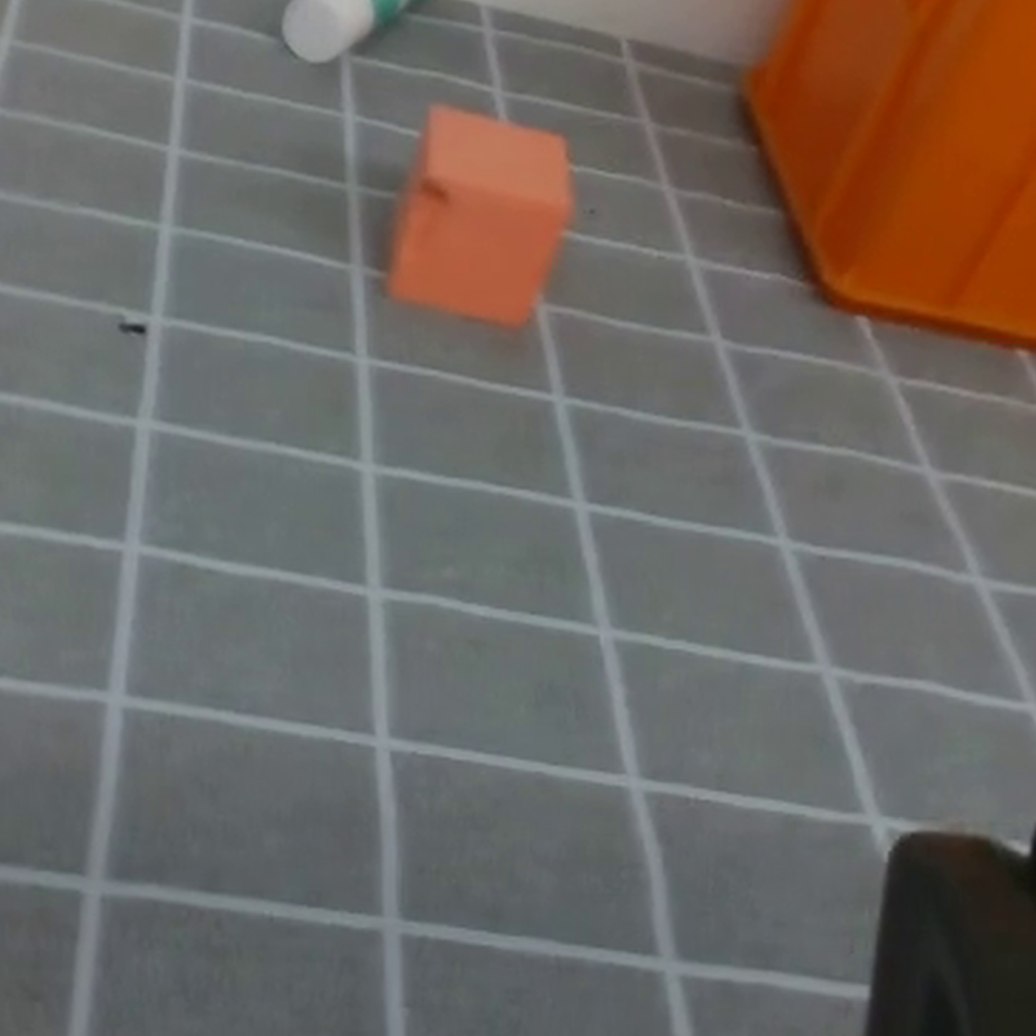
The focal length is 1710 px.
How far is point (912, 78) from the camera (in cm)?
46.0
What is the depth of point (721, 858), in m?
0.322
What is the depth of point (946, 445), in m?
0.452
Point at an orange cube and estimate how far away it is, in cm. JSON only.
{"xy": [488, 200], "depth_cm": 41.7}
